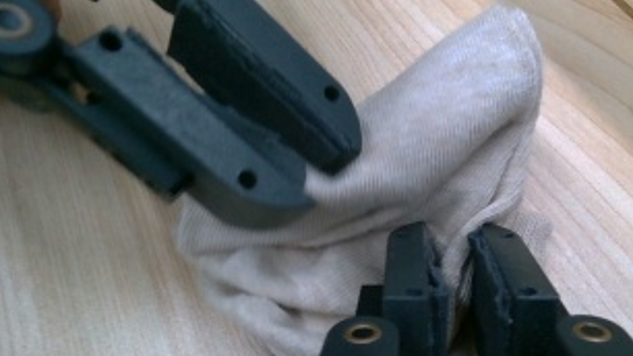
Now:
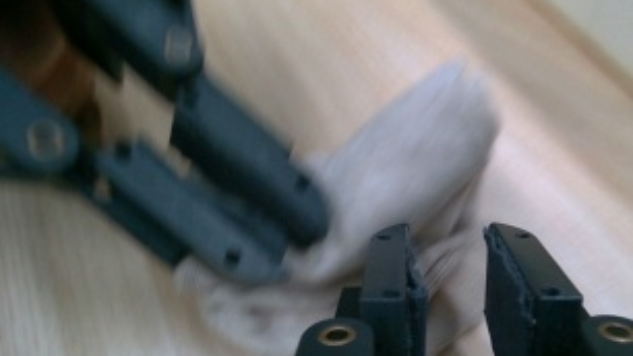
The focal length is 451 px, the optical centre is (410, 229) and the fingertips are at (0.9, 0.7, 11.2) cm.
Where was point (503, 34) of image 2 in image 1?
[548, 1]
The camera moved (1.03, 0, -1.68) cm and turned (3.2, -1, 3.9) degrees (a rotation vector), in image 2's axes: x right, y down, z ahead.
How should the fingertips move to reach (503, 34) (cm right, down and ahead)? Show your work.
Same point in image 1: (548, 1)
Lens distortion: small
With the camera's turn undone = (548, 1) rotated by (-3.2, 1, -3.9) degrees = (538, 22)
Parallax in x = 538 − 503 = 35 px
Pixels from centre = 538 − 410 = 128 px
Depth = (focal length × move right − pixels from centre × move ahead) / parallax = (451 × 1.03 − 128 × (-1.68)) / 35 = (464.53 − (-215.04)) / 35 = 679.57 / 35 = 19.4 cm
Right of the camera = (x − centre x) × depth / focal length = (503 − 410) × 19.4 / 451 = 4.0 cm
Down from the camera = (y − centre y) × depth / focal length = (34 − 229) × 19.4 / 451 = -8.4 cm
From the fingertips = (right, down, depth) − fingertips = (4.0, -8.4, 19.4) − (0.9, 0.7, 11.2) = (3.1, -9.1, 8.2) cm
Between the fingers? no
